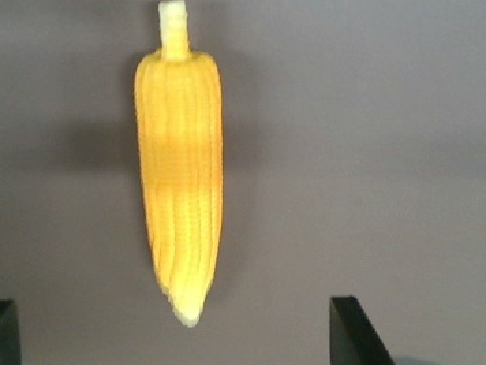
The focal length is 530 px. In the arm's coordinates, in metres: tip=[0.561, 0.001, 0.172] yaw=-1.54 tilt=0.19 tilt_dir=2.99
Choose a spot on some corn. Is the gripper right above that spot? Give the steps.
Corn: at (178, 99)
Where the gripper would land: (196, 146)
Gap right in the picture ≈ -0.009 m
Gap up in the picture ≈ 0.026 m
Picture right, in the arm's axes = (cos(yaw), sin(yaw)) = (cos(-1.54), sin(-1.54)) = (0.031, -1.000)
Picture up, in the arm's axes = (-sin(yaw), cos(yaw)) = (1.000, 0.031)
Move = gap right × picture right + gap up × picture up = -0.009 × (0.031, -1.000) + 0.026 × (1.000, 0.031) = (0.026, 0.010) m
New position = tip + move = (0.561, 0.001) + (0.026, 0.010) = (0.587, 0.011) m
Distance to move = √(0.026² + 0.010²) = 0.028 m
Lined up (within 0.02 m)? 0.028 ≥ 0.02, so no
